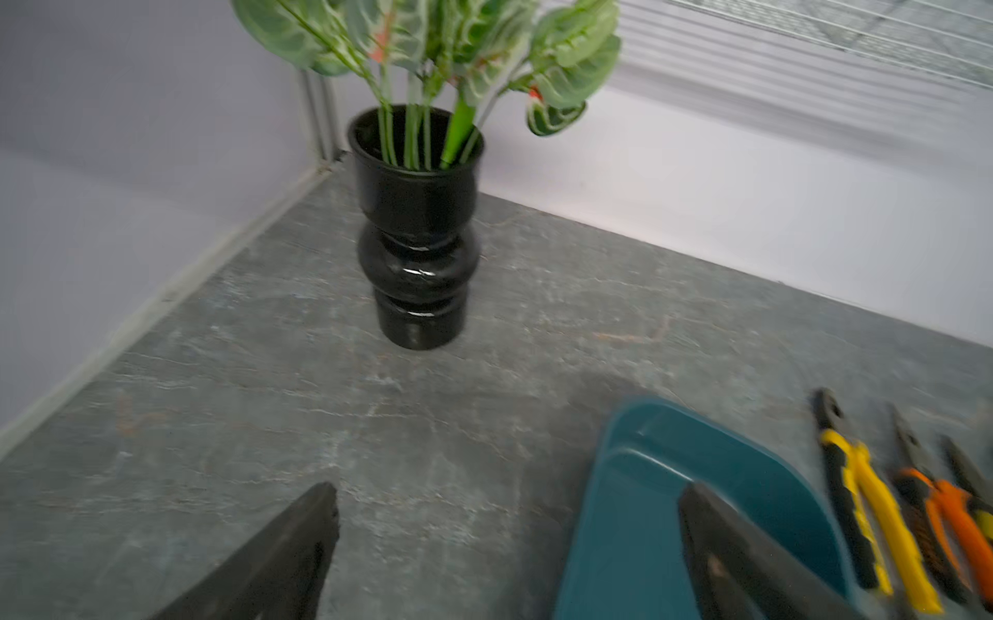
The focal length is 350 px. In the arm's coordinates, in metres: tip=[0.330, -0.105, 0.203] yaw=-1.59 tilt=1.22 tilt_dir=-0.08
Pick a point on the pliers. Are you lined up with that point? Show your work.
Pliers: pixel (853, 476)
Going straight down, the gripper lands at: (453, 590)
Error right in the picture ≈ 0.361 m
Error up in the picture ≈ 0.083 m
Picture right, in the arm's axes = (cos(yaw), sin(yaw)) = (cos(-1.59), sin(-1.59)) = (-0.019, -1.000)
Picture up, in the arm's axes = (-sin(yaw), cos(yaw)) = (1.000, -0.019)
Move = error right * picture right + error up * picture up = 0.361 * (-0.019, -1.000) + 0.083 * (1.000, -0.019) = (0.076, -0.363) m
Target = tip + move = (0.330, -0.105) + (0.076, -0.363) = (0.406, -0.468) m
Length of the move = sqrt(0.076^2 + (-0.363)^2) = 0.371 m
Lined up (within 0.02 m)? 0.371 >= 0.02, so no
